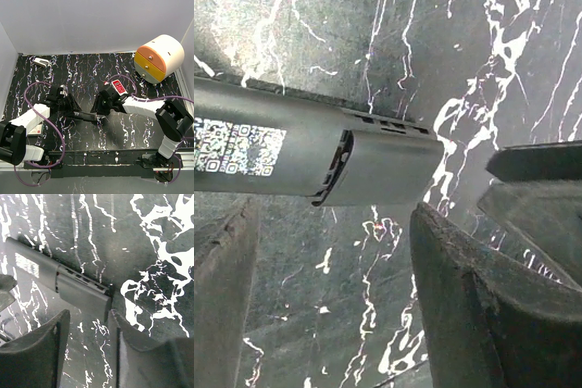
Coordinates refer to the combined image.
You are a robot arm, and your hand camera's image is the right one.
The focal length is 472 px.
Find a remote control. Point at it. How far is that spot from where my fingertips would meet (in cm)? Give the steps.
Where the fingertips would meet: at (332, 208), depth ≈ 14.9 cm
Remote control: at (257, 148), depth ≈ 16.5 cm
Forward = object depth - fingertip depth = 16.5 - 14.9 = 1.6 cm
Right of the fingertips ≈ -2.6 cm
Down from the fingertips ≈ -1.9 cm
Distance = √(forward² + right² + down²) = √(1.6² + (-2.6)² + (-1.9)²) = 3.6 cm
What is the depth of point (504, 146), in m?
0.292
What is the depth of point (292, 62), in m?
0.177
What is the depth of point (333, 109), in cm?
18.8
